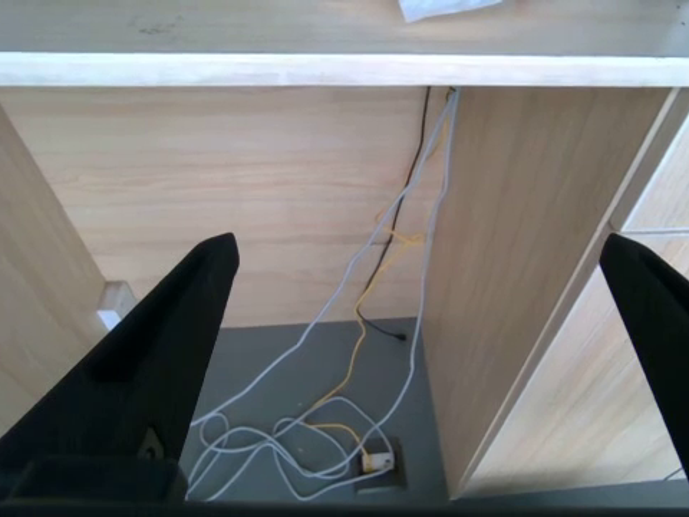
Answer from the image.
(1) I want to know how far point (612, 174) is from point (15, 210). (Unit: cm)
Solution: 88.6cm
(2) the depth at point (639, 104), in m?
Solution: 0.347m
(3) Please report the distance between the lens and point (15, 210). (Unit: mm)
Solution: 843mm
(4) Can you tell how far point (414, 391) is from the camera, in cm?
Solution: 114.2cm
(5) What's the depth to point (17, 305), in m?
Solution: 0.846m
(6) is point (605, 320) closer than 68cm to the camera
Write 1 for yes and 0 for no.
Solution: 1
